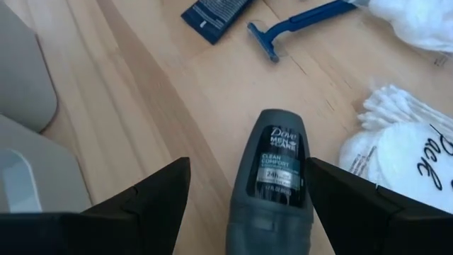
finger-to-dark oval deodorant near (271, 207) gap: 2.4 cm
